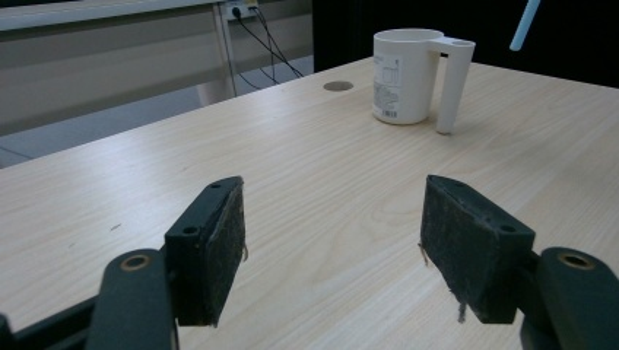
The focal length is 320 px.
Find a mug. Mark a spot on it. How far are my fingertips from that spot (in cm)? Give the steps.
Where the fingertips would meet: at (338, 193), depth ~ 11.2 cm
Mug: at (405, 78), depth ~ 34.1 cm
Ahead = object depth - fingertip depth = 34.1 - 11.2 = 22.9 cm
Right of the fingertips ~ 9.4 cm
Down from the fingertips ~ -11.1 cm
Distance = sqrt(ahead**2 + right**2 + down**2) = sqrt(22.9**2 + 9.4**2 + (-11.1)**2) = 27.1 cm
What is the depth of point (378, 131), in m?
0.369
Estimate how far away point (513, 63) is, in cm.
88.3
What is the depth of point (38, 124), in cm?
112.6
